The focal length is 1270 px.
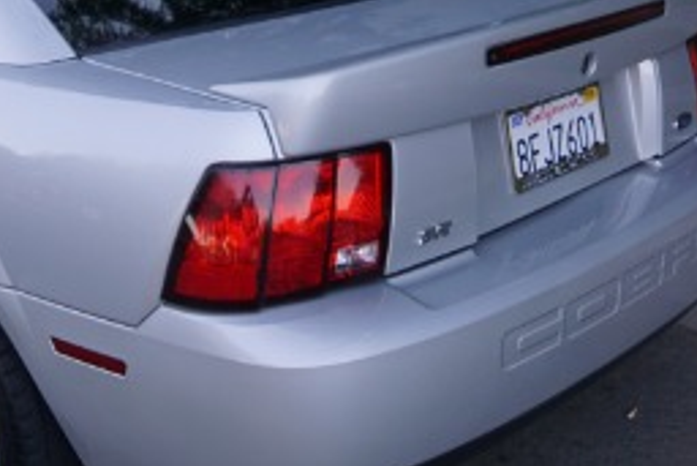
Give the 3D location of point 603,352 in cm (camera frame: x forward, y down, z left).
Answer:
(282, 26, -55)

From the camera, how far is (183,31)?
2878mm

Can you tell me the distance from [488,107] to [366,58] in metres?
0.31

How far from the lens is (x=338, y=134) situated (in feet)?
7.71

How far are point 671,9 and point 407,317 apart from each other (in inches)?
47.5

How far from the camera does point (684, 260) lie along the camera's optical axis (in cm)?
302

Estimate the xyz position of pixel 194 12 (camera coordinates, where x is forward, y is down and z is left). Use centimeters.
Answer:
(297, -52, 36)

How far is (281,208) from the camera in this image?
235 centimetres

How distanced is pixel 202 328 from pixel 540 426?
4.75ft

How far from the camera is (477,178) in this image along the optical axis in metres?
2.64

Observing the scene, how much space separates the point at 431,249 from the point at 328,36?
538 mm

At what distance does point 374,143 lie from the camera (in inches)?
95.2

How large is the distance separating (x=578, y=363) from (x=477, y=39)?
0.72m

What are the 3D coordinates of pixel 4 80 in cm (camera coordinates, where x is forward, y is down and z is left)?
(276, -34, 76)

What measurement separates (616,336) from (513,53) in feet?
2.22

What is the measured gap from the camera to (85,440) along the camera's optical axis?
8.82 feet

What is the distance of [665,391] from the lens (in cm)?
371

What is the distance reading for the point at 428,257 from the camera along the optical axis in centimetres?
254
